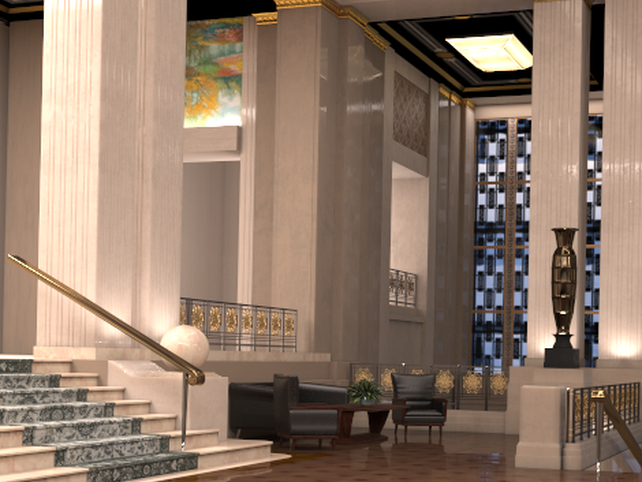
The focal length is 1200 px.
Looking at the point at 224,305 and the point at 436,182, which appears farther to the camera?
the point at 436,182

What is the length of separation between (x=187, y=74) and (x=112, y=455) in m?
10.5

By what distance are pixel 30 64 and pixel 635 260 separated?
10.1 m

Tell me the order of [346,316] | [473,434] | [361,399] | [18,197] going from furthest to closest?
[18,197]
[346,316]
[473,434]
[361,399]

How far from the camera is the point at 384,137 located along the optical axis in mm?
20539

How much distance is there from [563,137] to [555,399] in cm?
645

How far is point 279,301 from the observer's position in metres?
17.8

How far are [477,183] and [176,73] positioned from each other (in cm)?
1225

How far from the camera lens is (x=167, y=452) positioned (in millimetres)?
10861

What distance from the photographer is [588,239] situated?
24202mm

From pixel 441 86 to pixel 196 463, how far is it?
14.1 metres

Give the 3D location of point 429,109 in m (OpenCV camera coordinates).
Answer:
(2.06, -2.46, 23.01)

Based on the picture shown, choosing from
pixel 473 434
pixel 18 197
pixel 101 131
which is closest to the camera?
pixel 101 131

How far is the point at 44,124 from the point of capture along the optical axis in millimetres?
12717

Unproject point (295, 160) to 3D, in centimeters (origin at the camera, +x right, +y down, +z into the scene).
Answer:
(-36, -117, 1793)

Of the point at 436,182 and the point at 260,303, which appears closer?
the point at 260,303

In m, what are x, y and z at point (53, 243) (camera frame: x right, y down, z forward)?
(-2.74, 0.04, 12.54)

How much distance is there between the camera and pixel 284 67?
1814 centimetres

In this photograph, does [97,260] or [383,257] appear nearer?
[97,260]

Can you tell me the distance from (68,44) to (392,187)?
11.2m

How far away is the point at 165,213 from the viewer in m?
13.7

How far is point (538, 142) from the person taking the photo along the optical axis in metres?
17.3

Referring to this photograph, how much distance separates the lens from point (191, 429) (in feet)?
38.6
